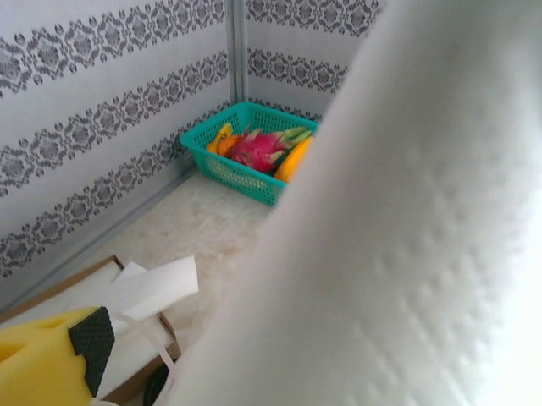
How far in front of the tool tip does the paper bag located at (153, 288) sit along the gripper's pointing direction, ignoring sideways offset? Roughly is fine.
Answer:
32 cm forward.
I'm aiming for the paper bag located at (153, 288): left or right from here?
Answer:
Left, that's it.
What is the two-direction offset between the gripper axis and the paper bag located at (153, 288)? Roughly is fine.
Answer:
Move 17 cm left and 26 cm down.
